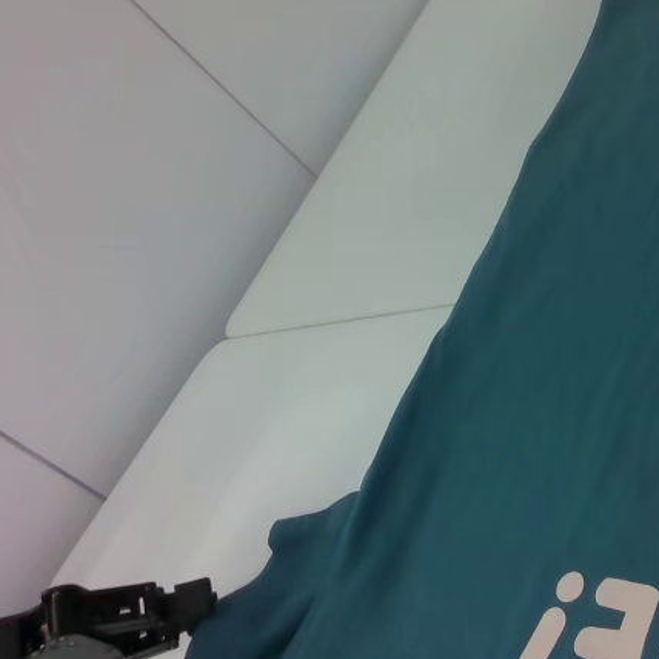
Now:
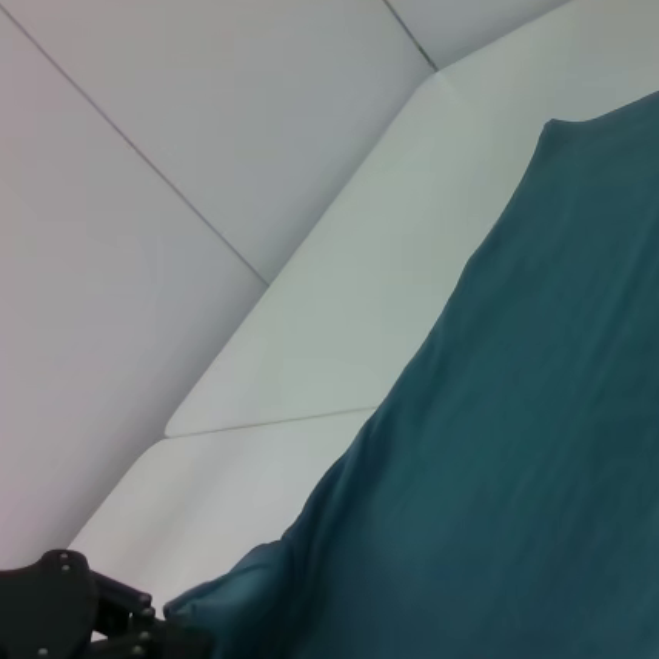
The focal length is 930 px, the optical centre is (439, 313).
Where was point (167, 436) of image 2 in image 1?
[228, 337]
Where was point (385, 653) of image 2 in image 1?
[470, 563]
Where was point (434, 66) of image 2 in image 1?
out of view
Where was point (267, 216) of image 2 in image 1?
[310, 104]
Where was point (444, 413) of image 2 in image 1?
[513, 313]
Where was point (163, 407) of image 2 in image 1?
[222, 307]
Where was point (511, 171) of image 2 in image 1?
[570, 43]
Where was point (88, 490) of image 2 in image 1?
[155, 392]
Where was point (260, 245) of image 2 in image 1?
[306, 135]
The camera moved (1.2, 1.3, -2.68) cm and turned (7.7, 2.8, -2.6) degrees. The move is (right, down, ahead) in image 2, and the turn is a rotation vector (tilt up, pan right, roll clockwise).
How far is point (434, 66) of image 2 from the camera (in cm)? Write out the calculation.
Match in image 1: out of view, so can't triangulate
Depth by eye ≈ 119.4 cm
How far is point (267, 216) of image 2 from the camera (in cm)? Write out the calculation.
Match in image 1: (310, 104)
Lens distortion: small
With the camera's turn undone = (310, 104) rotated by (-7.7, -2.8, 2.6) degrees = (273, 225)
Shift in y = 225 - 216 = 9 px, too small to triangulate
Depth by eye ≈ 101.1 cm
